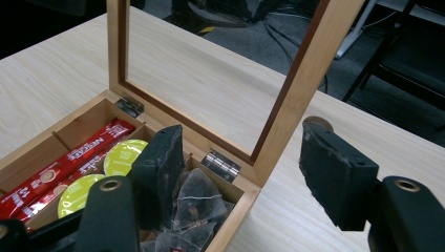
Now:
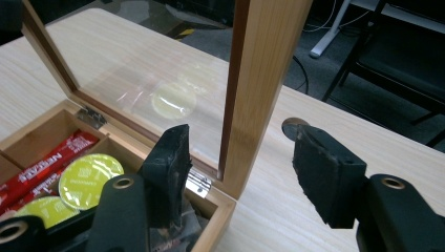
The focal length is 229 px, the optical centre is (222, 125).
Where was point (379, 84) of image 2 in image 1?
[403, 87]
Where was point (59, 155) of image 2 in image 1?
[101, 139]
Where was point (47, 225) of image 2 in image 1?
hidden
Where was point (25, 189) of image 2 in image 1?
[73, 167]
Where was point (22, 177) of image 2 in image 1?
[71, 157]
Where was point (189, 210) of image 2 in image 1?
[217, 194]
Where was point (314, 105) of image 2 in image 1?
[335, 105]
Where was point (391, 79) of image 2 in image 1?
[417, 82]
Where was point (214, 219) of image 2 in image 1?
[240, 204]
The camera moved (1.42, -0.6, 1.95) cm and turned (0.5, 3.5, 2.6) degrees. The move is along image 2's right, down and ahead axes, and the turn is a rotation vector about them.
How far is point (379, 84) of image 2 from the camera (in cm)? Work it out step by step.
Same point in image 1: (403, 87)
Lens distortion: small
Corrected for the turn = (403, 87) rotated by (-0.5, -3.5, -2.6) degrees = (379, 83)
Parallax in y = 83 − 84 = -1 px, too small to triangulate
Estimated depth ≈ 87.7 cm
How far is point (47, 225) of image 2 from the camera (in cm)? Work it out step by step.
Same point in image 1: hidden, so can't triangulate
Estimated depth ≈ 18.4 cm
